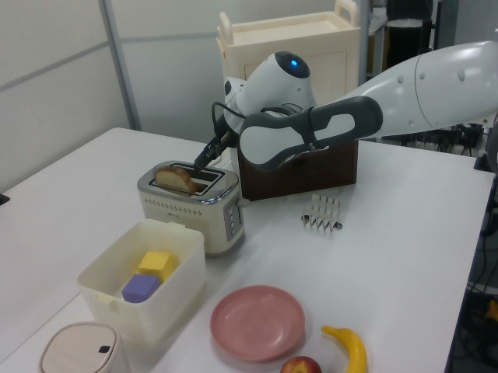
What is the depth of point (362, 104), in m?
0.677
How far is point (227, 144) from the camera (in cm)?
96.9
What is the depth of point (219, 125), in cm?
96.1
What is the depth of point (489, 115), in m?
0.640
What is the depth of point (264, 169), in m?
0.813
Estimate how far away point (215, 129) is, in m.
0.973
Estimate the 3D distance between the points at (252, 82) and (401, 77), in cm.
28.3
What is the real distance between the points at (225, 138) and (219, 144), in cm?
2.2
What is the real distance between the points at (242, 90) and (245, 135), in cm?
14.0
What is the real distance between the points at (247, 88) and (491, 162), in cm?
43.9
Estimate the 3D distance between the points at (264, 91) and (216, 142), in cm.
18.5
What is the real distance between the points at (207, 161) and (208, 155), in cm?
1.5
